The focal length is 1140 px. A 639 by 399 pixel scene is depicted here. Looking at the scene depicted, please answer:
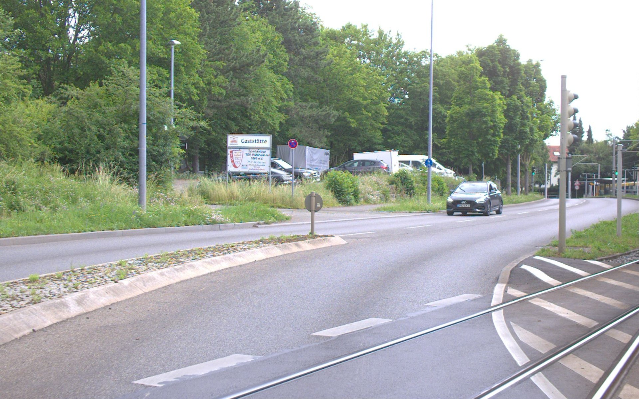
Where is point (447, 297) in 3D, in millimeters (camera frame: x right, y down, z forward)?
(1677, 1311, 14706)

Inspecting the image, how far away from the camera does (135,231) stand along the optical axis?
25216 mm

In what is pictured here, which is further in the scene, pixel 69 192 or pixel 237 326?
pixel 69 192

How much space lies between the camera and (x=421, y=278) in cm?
1757

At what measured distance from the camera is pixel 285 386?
8.14 m

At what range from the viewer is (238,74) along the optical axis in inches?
2936

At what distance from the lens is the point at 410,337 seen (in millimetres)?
10816

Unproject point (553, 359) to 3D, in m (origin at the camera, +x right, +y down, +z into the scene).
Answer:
(2.03, 1.40, 9.77)

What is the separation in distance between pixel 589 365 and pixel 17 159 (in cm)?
2798

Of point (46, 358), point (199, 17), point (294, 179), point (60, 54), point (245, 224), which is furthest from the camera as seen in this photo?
point (199, 17)

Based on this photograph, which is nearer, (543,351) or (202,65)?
(543,351)

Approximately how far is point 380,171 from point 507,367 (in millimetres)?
60013

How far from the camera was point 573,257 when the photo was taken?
2179 cm

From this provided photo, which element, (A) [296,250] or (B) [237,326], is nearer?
(B) [237,326]

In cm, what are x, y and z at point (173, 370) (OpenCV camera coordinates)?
(-109, 132, 865)

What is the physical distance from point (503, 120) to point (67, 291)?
51.1m

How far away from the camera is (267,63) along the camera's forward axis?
7363 cm

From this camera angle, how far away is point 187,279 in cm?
1522

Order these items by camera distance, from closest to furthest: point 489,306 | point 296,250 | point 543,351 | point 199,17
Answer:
point 543,351, point 489,306, point 296,250, point 199,17

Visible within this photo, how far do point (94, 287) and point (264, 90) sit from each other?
6405 centimetres

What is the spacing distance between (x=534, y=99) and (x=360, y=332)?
66840 millimetres

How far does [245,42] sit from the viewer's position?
74.5 m

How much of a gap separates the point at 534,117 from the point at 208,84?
22.8 meters
